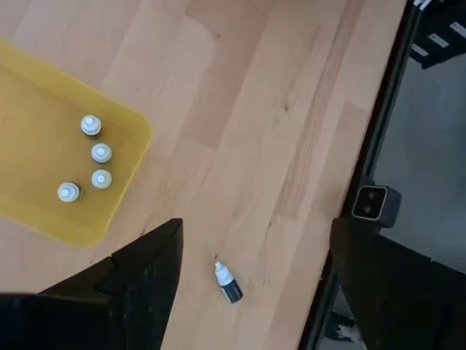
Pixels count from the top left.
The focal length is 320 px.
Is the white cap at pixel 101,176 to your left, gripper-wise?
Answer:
yes
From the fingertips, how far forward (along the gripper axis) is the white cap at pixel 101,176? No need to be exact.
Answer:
18 centimetres
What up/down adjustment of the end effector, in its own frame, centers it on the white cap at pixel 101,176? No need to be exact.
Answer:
down: 4 centimetres
